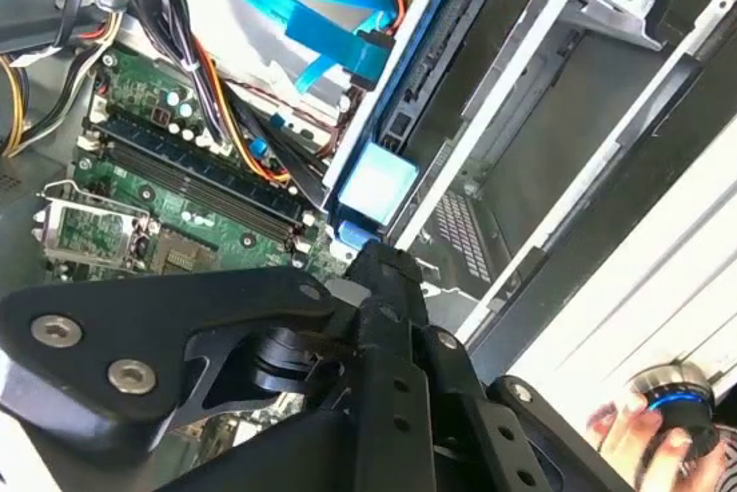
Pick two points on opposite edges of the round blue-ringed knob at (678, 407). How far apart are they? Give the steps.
Real size ≈ 7.7 cm
Edge pixels: (661, 364), (698, 457)
Size in the image = sqrt((698 - 661)^2 + (457 - 364)^2) = 100 px
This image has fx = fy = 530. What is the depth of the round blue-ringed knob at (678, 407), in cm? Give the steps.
Depth = focal length * real size / size in the image = 530 * 7.7 / 100 = 40.8 cm
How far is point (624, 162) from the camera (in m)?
0.182
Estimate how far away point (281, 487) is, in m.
0.073
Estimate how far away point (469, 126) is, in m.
0.198
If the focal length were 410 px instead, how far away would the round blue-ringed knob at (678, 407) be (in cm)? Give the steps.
Depth = focal length * real size / size in the image = 410 * 7.7 / 100 = 31.6 cm
